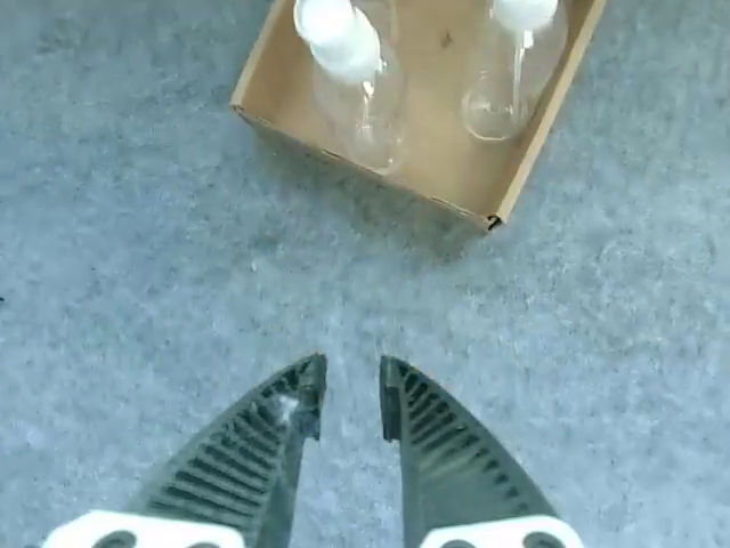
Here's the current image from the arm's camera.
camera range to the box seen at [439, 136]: 29.1 cm
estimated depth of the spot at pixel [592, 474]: 27.3 cm
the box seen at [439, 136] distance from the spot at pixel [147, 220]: 18.0 cm
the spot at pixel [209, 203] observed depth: 30.6 cm
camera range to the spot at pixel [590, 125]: 28.3 cm
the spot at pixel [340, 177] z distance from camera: 29.8 cm
